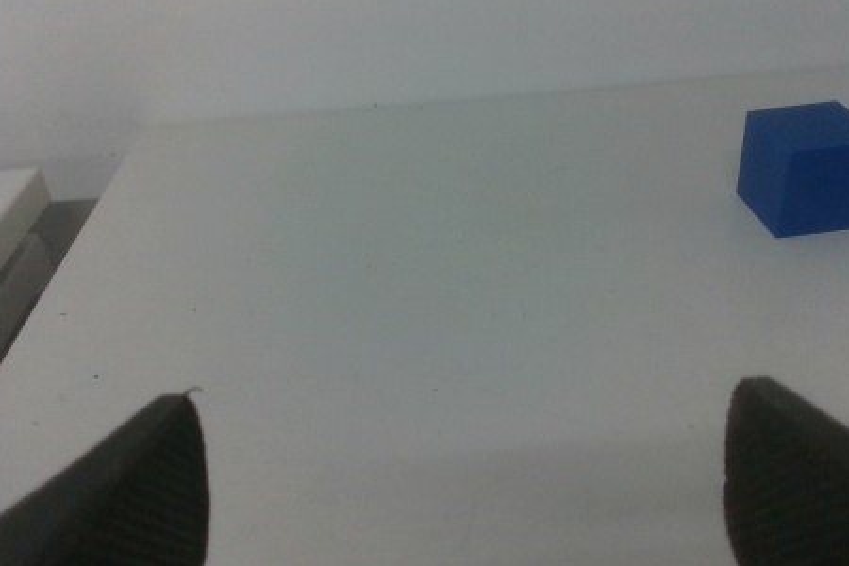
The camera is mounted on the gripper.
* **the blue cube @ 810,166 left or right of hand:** right
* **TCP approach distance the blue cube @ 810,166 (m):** 0.296
